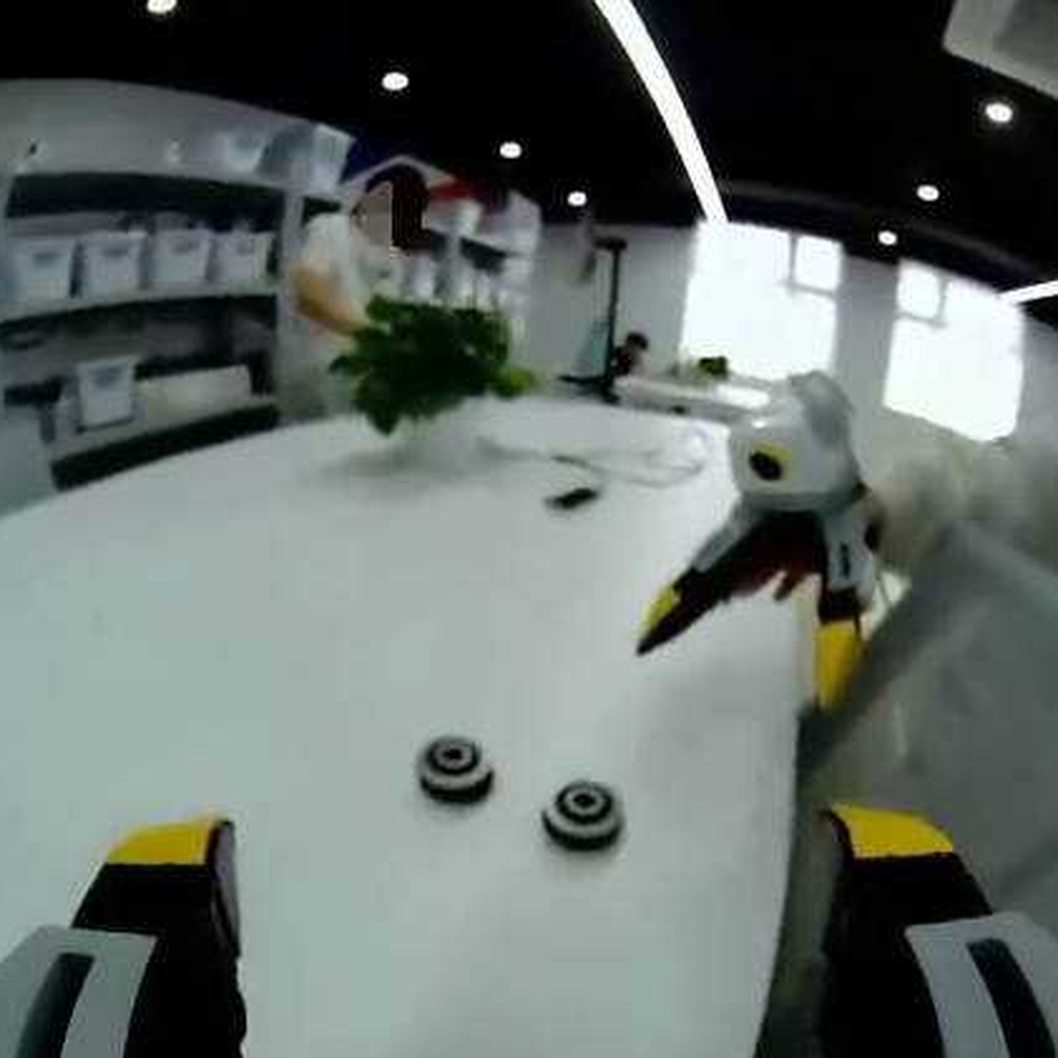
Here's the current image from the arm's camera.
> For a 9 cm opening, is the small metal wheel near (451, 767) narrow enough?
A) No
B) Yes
B)
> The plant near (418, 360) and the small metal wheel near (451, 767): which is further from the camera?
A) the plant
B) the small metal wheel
A)
